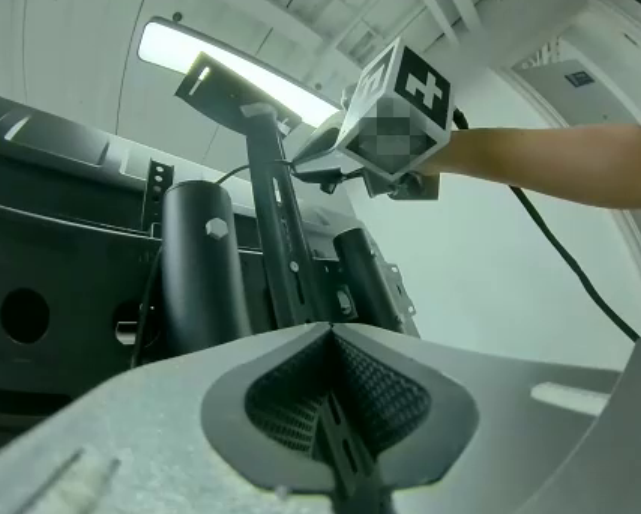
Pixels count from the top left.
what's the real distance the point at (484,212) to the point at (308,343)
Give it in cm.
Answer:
138.8
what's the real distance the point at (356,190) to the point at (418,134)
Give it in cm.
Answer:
172.5
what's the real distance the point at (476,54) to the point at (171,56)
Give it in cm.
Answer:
178.7
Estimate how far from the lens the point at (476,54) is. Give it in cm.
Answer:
93.8
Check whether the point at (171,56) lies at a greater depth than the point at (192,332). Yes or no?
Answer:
yes
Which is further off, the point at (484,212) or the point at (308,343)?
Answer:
point at (484,212)
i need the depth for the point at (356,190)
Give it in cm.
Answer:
178.8
